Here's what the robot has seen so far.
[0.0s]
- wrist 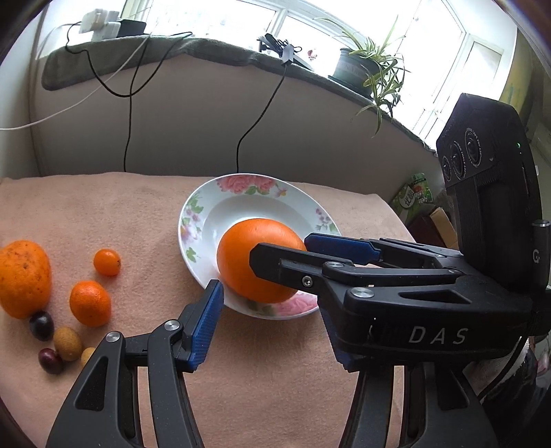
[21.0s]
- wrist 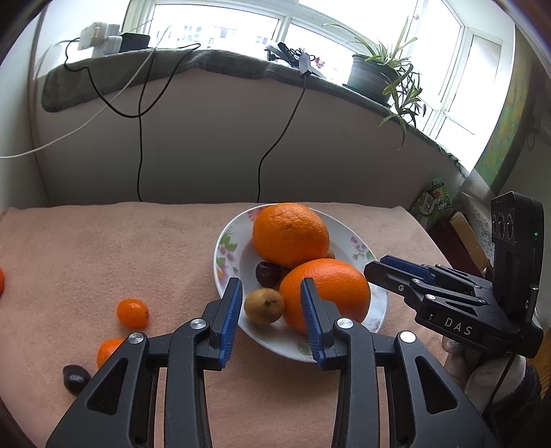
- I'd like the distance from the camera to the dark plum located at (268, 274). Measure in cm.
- 18.6 centimetres
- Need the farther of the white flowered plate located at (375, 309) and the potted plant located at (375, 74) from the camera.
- the potted plant
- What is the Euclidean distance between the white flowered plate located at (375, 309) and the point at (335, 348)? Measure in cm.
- 14.1 centimetres
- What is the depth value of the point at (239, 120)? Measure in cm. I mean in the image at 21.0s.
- 32.9 centimetres
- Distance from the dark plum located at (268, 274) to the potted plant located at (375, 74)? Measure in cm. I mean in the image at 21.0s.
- 52.9 centimetres
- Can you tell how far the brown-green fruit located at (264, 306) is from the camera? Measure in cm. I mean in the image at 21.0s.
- 13.2 centimetres
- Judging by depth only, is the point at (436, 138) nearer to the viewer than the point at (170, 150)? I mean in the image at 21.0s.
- no
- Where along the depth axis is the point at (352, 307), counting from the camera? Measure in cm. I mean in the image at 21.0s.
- 13.9 centimetres
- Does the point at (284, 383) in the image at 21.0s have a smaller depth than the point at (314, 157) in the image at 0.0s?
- yes
